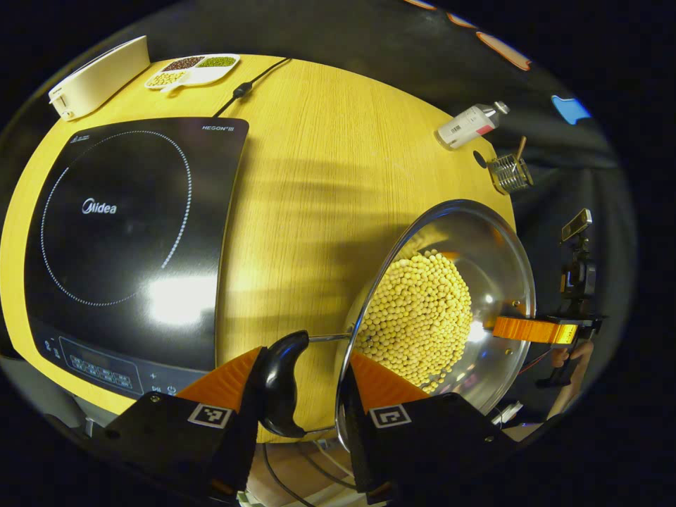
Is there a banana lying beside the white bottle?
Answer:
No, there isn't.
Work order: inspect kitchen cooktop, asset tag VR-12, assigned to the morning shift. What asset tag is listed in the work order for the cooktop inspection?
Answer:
VR-12
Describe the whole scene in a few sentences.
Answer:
A gripper with orange fingers is at the black handle of a metal pot holding many pale yellow beans. A black Midea cooktop sits to the left, with a white container and a small divided dish behind it. A white bottle and a small metal basket stand on the far right side.
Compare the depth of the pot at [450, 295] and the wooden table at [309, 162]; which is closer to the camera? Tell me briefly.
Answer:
Closer: the pot
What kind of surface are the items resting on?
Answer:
A light wood-grain tabletop
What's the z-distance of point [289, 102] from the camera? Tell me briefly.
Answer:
I'd say 0.263 meters.
